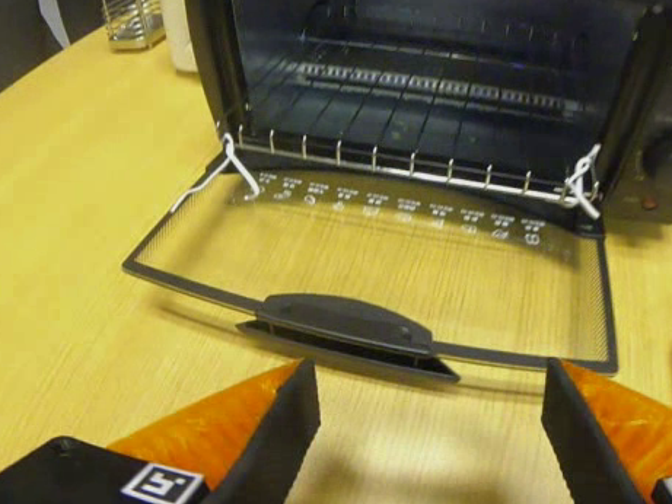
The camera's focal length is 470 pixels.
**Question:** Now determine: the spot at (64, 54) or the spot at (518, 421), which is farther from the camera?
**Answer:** the spot at (64, 54)

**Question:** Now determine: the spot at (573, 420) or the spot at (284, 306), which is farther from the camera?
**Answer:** the spot at (284, 306)

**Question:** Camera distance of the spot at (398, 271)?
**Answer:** 28.4 centimetres

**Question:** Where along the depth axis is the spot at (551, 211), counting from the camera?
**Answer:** 29.2 centimetres

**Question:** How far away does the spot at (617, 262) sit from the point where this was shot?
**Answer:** 27.0 centimetres

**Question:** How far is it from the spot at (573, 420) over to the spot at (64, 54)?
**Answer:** 80.1 centimetres

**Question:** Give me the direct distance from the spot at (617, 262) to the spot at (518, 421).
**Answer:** 14.4 centimetres

